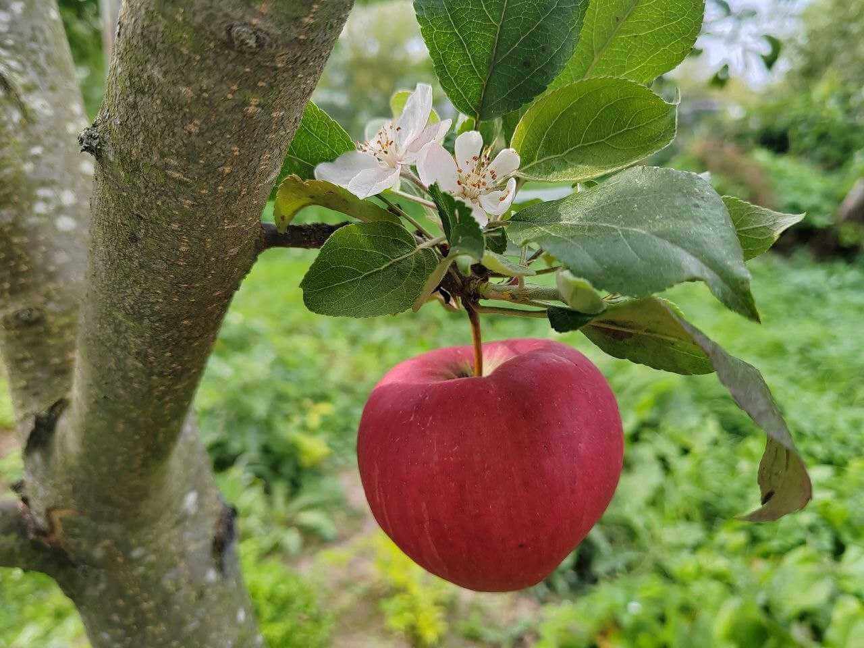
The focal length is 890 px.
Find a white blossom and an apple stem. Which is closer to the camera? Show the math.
White blossom: at (388, 148), depth ~ 25.4 cm
Apple stem: at (476, 338), depth ~ 29.5 cm
Compare the depths: 25.4 < 29.5
Answer: white blossom
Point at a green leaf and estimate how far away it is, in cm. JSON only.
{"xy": [644, 236], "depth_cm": 20.6}
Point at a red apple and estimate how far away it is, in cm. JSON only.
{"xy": [491, 459], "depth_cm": 26.4}
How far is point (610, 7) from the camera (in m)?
0.251
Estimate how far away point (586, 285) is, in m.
0.203
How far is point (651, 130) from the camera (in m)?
0.232
